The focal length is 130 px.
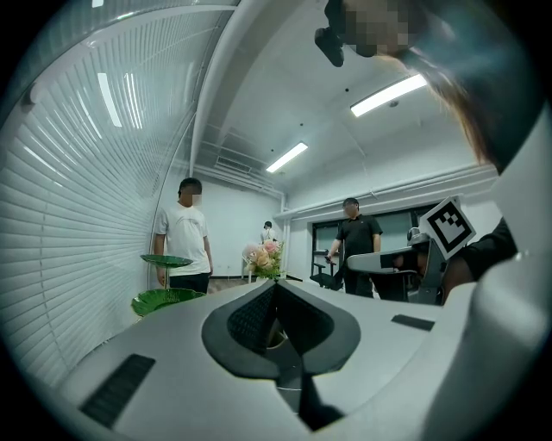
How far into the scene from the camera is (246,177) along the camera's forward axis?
3.515 meters

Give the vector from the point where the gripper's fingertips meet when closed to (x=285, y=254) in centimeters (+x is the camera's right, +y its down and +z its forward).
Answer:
(34.8, 109.4, 396.3)

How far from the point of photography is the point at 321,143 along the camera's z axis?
8.731 feet

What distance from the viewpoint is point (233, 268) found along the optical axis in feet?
11.494

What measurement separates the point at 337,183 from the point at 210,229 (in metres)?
3.460

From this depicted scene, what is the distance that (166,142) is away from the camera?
69.2 cm

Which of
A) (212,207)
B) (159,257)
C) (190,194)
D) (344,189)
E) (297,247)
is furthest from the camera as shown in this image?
(297,247)

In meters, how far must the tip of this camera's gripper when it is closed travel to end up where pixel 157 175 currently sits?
1.090

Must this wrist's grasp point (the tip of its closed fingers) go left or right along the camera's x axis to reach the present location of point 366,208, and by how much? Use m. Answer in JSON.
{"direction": "right", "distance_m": 1.895}

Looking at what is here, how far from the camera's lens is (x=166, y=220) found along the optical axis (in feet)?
2.932

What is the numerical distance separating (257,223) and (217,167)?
6.564ft

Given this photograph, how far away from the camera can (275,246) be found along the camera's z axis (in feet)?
1.447

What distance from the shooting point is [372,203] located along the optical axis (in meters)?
2.293

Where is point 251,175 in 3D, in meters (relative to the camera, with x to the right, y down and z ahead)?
(-0.672, -1.258, 3.624)

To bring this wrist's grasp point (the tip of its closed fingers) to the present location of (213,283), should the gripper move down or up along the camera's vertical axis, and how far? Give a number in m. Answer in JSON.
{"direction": "down", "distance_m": 1.543}

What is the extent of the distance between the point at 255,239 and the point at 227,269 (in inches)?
47.66

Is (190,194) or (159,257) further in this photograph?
(190,194)

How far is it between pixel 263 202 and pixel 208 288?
293.0cm

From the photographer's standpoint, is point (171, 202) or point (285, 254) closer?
point (171, 202)

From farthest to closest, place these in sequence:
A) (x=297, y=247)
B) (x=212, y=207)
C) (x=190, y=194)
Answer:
(x=297, y=247) → (x=212, y=207) → (x=190, y=194)

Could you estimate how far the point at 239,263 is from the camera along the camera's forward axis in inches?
142.72

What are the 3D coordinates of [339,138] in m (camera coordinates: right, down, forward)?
(1.418, -1.775, 2.430)

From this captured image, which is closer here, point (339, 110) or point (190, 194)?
point (190, 194)

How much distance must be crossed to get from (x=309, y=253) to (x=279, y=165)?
254.3 cm

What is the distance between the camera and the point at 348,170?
2819 mm

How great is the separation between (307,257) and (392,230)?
2253mm

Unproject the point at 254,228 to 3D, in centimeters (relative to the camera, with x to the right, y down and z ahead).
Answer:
(-64.2, 30.8, 399.3)
